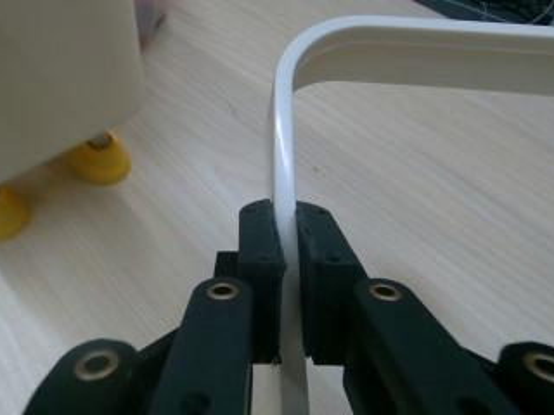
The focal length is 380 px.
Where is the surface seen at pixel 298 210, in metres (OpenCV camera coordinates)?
(0.005, 0.001, 0.095)

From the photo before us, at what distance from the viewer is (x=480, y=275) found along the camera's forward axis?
0.256 m

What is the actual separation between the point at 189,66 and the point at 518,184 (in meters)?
0.295

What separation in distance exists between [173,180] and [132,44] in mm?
110

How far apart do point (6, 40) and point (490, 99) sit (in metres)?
0.386

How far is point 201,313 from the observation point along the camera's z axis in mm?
63

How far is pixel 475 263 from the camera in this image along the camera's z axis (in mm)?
261

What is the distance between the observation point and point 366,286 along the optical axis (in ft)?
0.236

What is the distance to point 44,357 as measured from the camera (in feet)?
0.625

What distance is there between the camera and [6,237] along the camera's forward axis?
0.223 metres

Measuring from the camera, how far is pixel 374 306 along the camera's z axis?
2.59 inches

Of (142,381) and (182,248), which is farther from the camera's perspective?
(182,248)

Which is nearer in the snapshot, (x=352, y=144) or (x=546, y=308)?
(x=546, y=308)

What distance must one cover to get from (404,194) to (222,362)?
0.258 m

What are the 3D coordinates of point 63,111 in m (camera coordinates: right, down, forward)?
(-0.099, -0.044, 0.166)

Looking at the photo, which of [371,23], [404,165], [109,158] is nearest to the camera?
[371,23]

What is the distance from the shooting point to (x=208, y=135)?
298 mm

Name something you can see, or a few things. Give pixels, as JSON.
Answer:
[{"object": "white rim ring", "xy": [283, 130]}]
